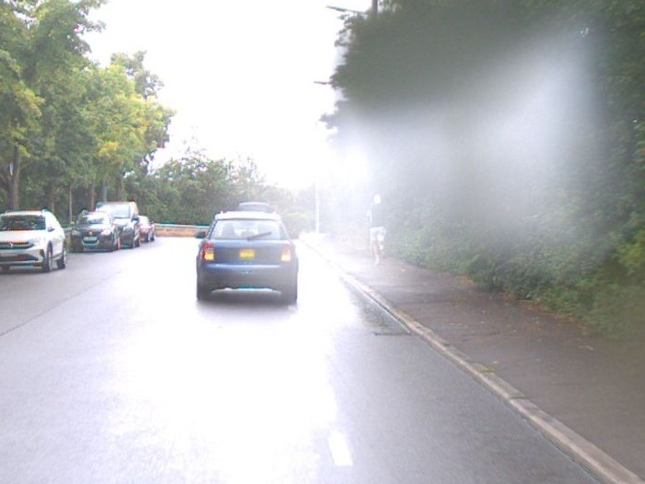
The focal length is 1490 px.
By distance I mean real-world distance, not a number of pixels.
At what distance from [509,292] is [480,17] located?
27.6 ft

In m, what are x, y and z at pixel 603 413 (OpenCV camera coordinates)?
(2.05, 1.19, 10.94)

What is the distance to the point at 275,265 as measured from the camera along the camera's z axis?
79.3 feet

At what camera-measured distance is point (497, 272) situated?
84.6 ft

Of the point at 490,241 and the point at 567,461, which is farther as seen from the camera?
the point at 490,241

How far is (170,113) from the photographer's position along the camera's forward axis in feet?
240

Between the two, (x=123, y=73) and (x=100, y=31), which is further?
(x=123, y=73)

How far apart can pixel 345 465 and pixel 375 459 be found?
0.21 m

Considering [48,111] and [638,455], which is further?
[48,111]

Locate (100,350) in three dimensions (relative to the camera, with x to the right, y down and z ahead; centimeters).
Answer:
(-244, 115, 1637)

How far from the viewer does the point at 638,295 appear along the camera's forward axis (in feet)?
52.4

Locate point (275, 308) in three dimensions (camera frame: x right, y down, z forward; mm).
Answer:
(-758, 1014, 23774)

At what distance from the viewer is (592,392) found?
39.8ft

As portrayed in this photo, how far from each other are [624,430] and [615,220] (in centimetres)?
672

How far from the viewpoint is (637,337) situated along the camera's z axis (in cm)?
1589

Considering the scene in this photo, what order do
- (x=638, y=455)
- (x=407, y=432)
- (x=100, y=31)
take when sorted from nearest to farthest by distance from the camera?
1. (x=638, y=455)
2. (x=407, y=432)
3. (x=100, y=31)

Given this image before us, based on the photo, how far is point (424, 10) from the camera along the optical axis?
23402 millimetres

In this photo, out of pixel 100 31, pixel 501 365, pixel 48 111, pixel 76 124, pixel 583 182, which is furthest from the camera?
pixel 76 124

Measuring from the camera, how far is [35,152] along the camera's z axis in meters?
51.7

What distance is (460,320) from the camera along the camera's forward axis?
20176mm

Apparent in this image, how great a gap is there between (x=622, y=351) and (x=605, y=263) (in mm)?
1404

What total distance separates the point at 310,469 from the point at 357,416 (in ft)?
7.77

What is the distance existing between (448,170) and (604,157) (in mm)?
9170
